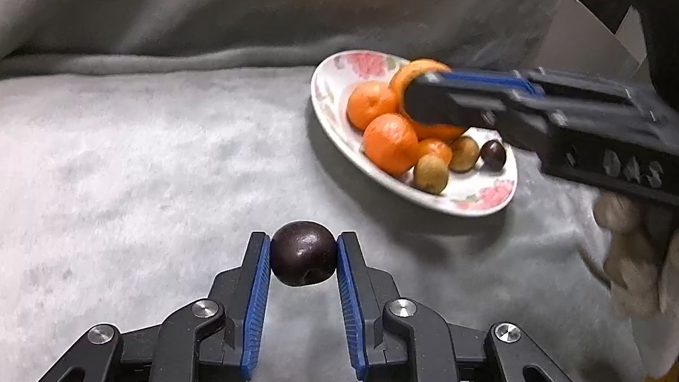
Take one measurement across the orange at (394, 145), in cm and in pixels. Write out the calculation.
Physical size ≈ 4.0 cm
Edges: (371, 122), (414, 165)
Size in pixels = √((414 - 371)² + (165 - 122)²) = 61 px
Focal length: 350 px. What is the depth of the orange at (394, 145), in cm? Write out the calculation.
Distance = focal length · physical size / size in pixels = 350 · 4.0 / 61 = 23.0 cm
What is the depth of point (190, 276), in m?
0.15
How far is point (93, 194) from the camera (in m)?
0.16
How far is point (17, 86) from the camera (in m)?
0.19
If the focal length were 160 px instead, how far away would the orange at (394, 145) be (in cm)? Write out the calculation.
Distance = focal length · physical size / size in pixels = 160 · 4.0 / 61 = 10.5 cm
